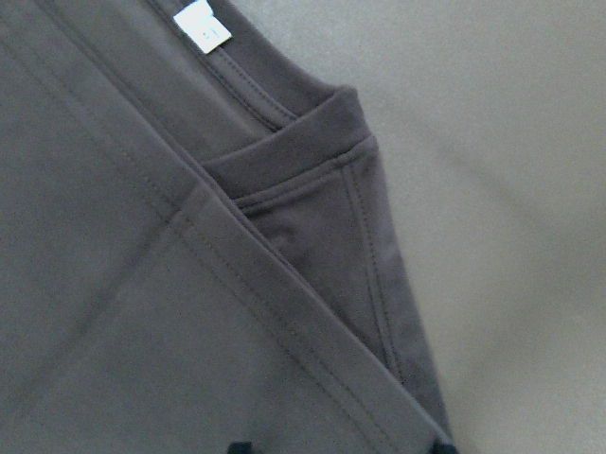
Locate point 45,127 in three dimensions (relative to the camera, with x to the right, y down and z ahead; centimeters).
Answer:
(-9.8, -3.7, 16.6)

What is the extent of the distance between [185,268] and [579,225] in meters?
0.14

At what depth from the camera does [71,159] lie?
0.541 feet

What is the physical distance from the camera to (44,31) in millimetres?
168

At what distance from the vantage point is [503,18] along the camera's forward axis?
0.15m

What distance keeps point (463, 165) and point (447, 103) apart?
2.2cm

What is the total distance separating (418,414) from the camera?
14.6 centimetres

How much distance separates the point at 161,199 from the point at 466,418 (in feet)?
0.43

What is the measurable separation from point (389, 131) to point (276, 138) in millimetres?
40

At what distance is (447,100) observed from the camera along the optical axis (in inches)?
6.04

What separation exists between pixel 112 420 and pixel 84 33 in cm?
14.6

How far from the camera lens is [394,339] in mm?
153

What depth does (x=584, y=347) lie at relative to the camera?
14.7 centimetres

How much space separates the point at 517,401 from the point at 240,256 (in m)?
0.11

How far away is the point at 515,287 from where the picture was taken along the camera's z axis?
149 mm

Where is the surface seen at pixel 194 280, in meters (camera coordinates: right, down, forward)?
(-0.040, 0.020, 0.160)

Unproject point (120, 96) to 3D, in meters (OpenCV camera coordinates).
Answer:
(-0.069, -0.049, 0.164)

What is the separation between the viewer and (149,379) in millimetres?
160
